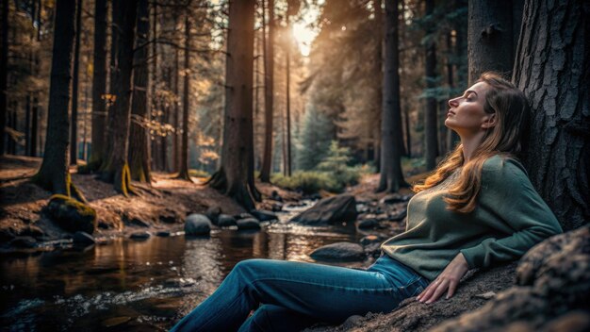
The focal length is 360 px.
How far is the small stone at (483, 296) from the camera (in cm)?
177.9
